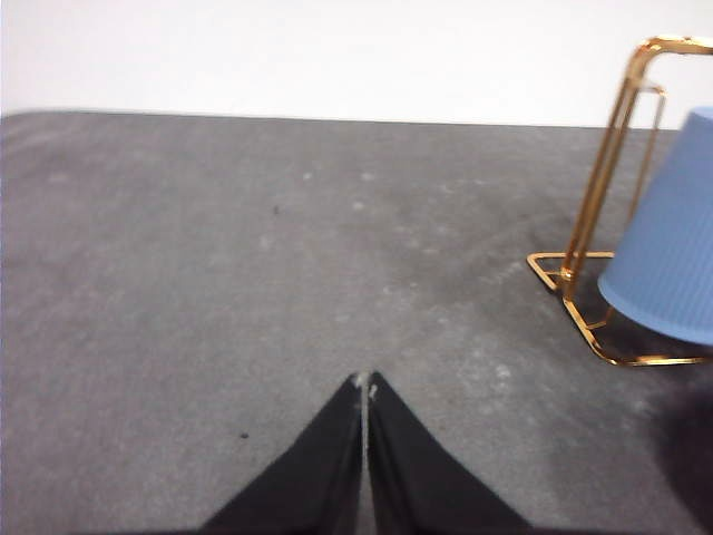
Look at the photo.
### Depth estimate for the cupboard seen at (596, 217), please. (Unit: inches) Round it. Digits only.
13

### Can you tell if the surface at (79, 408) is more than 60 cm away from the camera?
no

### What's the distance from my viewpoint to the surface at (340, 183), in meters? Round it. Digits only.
0.52

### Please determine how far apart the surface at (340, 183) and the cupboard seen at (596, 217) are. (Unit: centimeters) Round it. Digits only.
26

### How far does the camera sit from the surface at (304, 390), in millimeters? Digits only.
280

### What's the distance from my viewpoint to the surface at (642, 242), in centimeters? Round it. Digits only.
27

